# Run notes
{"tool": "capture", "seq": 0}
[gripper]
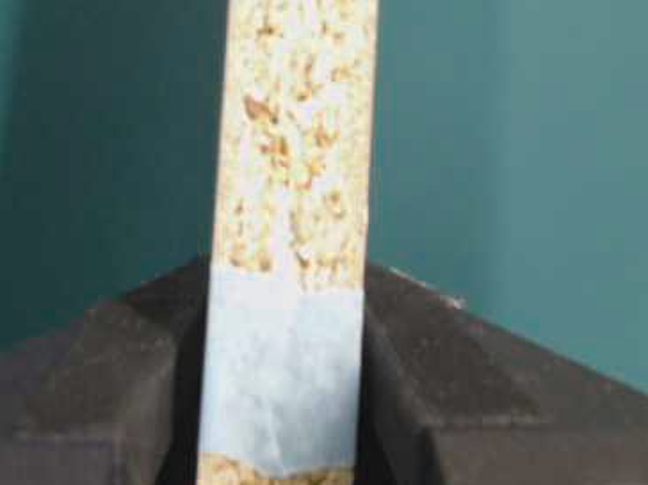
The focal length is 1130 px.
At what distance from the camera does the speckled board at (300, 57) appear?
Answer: 123 millimetres
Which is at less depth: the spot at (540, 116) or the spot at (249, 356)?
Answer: the spot at (249, 356)
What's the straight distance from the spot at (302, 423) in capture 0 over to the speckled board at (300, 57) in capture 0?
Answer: 39 millimetres
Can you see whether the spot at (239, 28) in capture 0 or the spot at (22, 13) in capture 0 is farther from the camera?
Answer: the spot at (22, 13) in capture 0
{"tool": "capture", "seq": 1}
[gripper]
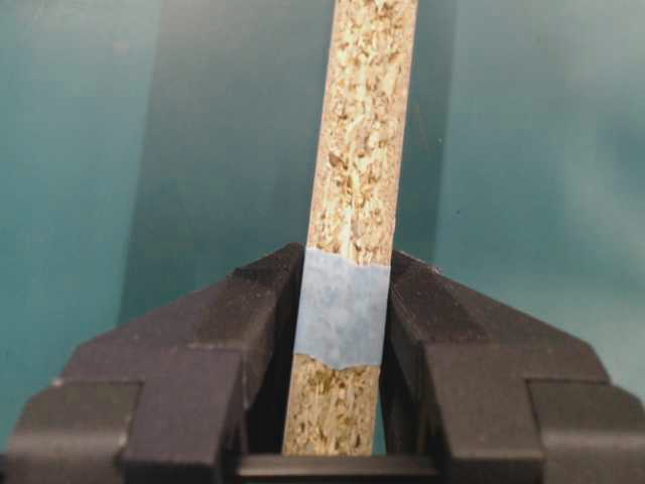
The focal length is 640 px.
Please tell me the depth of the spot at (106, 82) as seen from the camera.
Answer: 153 millimetres
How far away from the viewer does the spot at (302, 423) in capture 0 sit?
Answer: 118 millimetres
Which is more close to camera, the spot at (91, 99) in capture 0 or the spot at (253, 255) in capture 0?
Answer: the spot at (253, 255) in capture 0
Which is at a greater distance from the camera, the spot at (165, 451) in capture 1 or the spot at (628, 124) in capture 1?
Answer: the spot at (628, 124) in capture 1
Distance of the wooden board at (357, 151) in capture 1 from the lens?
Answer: 130 millimetres
